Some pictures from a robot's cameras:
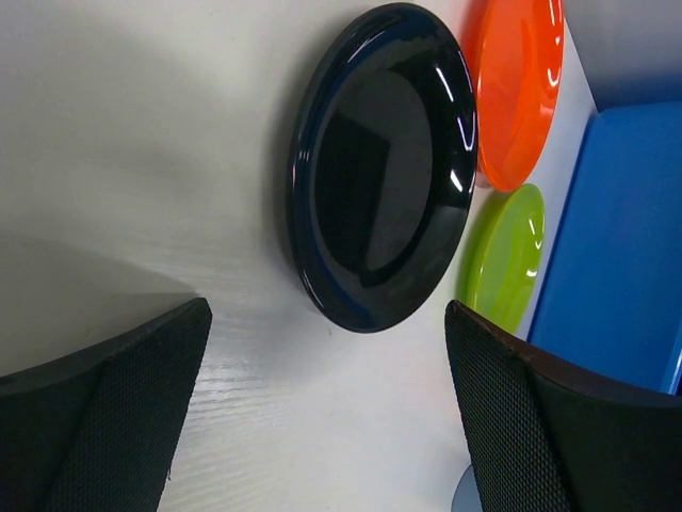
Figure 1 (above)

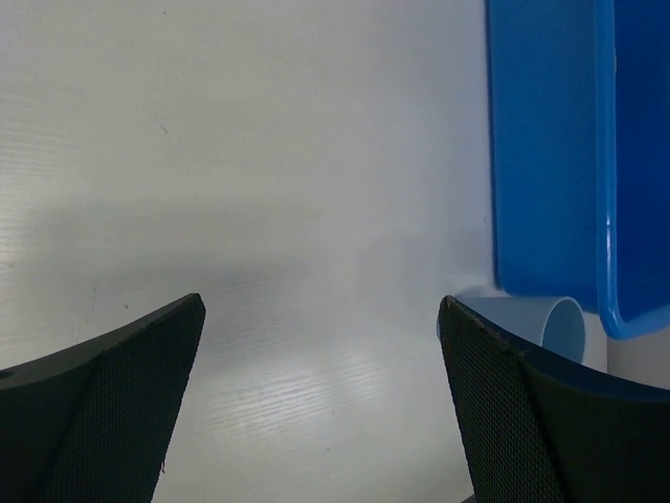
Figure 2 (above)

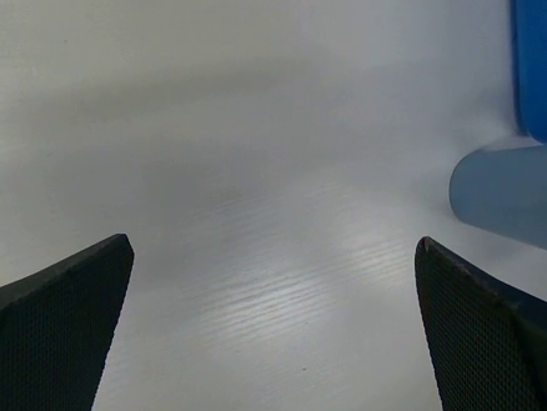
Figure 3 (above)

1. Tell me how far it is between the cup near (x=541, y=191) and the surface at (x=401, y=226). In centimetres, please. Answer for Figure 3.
Close to 10.0 centimetres.
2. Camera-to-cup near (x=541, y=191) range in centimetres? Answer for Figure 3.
Looks like 30.8 centimetres.
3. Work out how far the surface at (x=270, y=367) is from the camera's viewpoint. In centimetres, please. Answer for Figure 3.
32.8 centimetres.
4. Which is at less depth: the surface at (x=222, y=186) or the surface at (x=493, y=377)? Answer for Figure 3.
The surface at (x=493, y=377) is closer.
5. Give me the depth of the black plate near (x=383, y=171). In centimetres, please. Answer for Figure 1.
Its depth is about 20.4 centimetres.
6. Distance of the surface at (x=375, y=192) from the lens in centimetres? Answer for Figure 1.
Somewhere near 20.4 centimetres.
